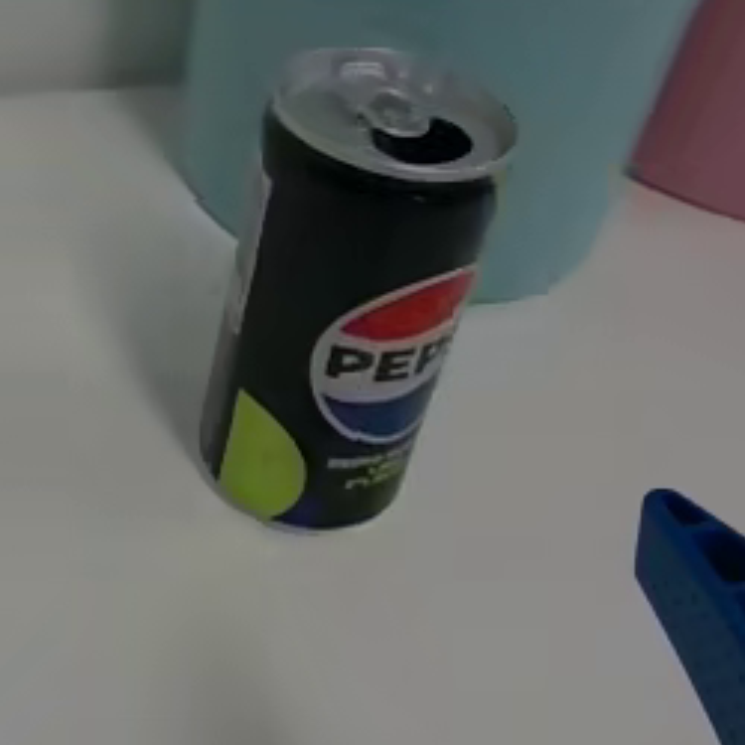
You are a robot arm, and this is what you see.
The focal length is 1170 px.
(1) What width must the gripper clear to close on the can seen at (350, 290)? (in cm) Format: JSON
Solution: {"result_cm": 4.8}
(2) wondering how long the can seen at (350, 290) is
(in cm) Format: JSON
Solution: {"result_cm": 10.9}
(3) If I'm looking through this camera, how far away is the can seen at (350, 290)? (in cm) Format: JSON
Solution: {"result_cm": 23.0}
